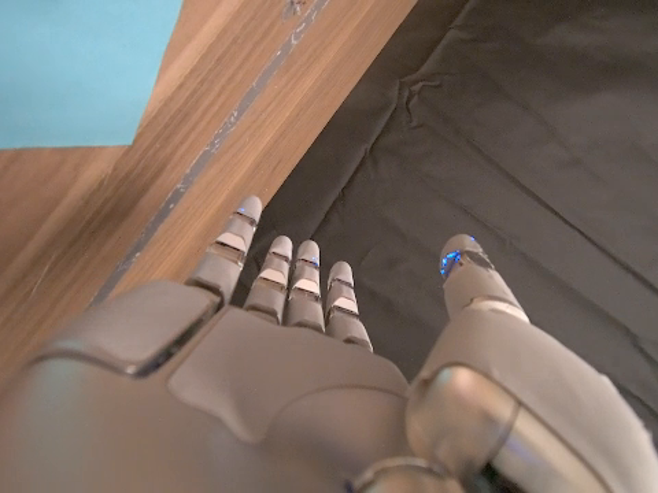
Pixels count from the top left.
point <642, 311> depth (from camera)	53 cm
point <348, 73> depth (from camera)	43 cm
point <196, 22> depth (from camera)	20 cm
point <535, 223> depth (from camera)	51 cm
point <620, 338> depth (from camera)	53 cm
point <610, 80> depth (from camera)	52 cm
